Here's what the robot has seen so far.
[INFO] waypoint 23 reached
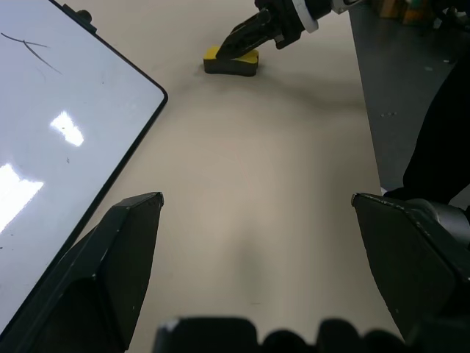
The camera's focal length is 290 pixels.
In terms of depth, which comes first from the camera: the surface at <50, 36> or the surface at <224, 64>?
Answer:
the surface at <50, 36>
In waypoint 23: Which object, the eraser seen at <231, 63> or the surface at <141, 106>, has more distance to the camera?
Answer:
That would be the eraser seen at <231, 63>.
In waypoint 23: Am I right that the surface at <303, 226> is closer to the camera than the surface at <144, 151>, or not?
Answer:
yes
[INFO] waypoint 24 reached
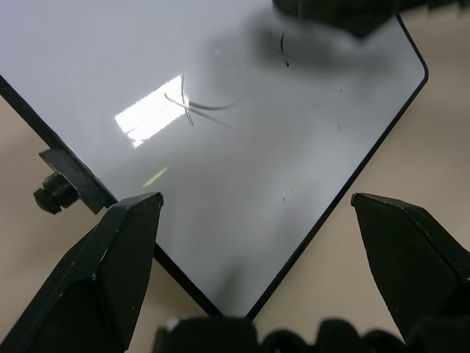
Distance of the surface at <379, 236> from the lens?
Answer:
Close to 3.5in.
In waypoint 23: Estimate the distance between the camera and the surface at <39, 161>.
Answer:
The camera is 8.0in from the surface at <39, 161>.
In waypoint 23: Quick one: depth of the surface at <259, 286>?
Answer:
I'd say 7.0in.
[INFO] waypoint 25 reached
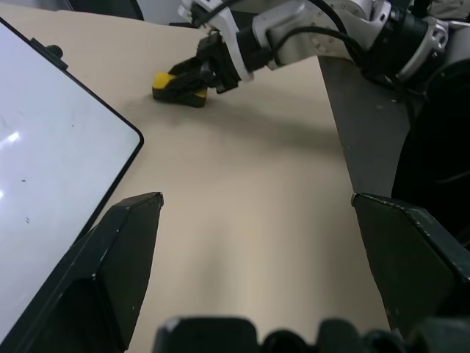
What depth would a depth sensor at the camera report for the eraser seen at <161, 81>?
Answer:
Around 14.4in.
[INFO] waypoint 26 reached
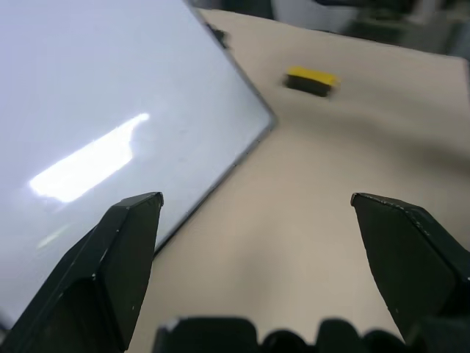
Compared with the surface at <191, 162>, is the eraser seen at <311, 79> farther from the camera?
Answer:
yes
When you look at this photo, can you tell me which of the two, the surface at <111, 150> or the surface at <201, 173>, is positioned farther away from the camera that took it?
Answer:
The surface at <201, 173> is the farther one.
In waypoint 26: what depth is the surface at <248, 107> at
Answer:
Depth: 12.4in.
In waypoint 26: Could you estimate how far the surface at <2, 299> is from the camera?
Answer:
It's roughly 5.5in from the lens.
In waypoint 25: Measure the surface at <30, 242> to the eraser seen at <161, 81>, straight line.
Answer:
They're about 9.8in apart.
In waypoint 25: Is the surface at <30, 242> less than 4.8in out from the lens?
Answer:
no
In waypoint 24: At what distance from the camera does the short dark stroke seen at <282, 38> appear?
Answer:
7.4in, roughly.
